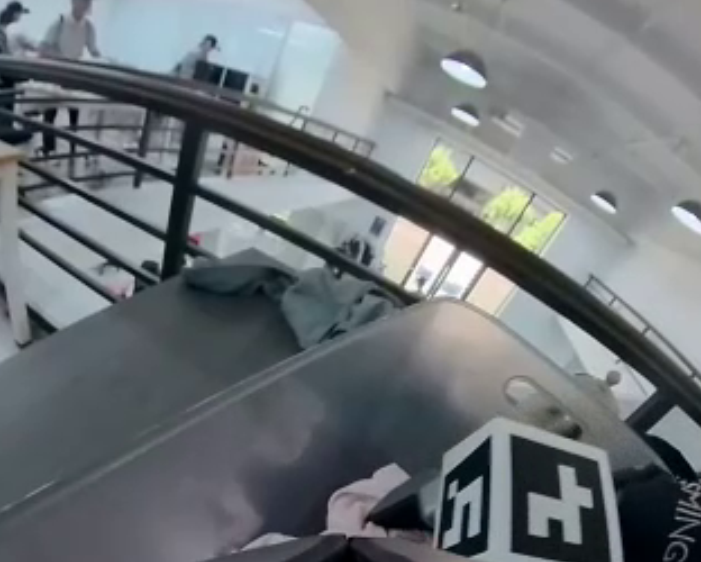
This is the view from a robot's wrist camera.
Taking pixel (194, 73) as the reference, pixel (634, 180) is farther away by 1.5 m.
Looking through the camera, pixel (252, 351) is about 0.5 m away.
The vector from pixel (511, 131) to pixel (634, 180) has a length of 2.3 m.
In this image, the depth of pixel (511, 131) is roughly 5.9 m.
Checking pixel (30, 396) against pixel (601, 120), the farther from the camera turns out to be pixel (601, 120).
